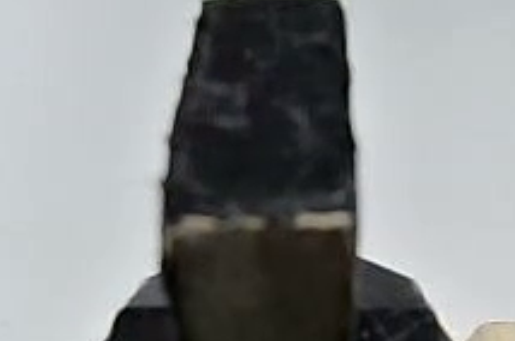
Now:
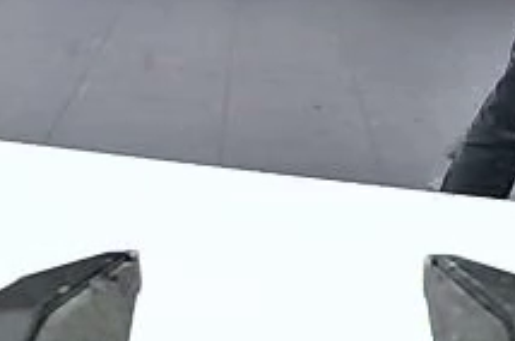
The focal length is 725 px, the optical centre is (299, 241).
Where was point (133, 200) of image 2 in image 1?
out of view
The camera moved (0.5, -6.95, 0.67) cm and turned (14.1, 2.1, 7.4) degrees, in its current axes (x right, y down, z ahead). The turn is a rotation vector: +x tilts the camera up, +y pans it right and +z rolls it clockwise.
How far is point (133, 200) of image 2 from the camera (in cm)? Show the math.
Same point in image 1: out of view, so can't triangulate
Estimated depth ~ 41.5 cm
